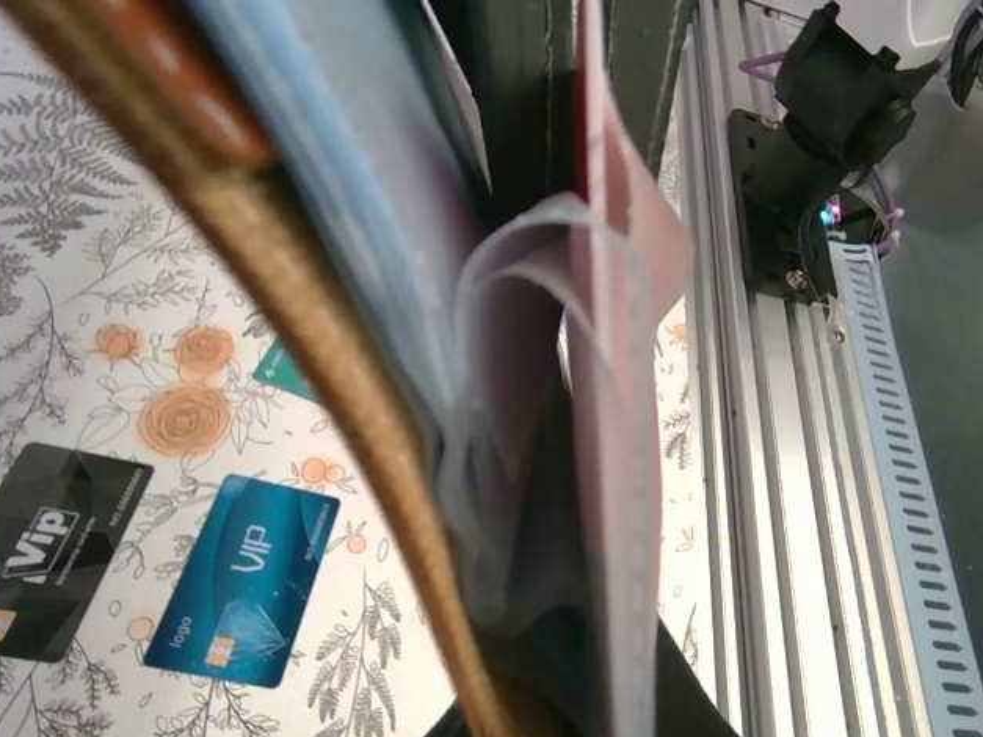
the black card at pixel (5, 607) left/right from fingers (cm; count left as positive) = +22.7
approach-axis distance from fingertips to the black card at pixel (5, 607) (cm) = 12.6
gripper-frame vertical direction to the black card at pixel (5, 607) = down
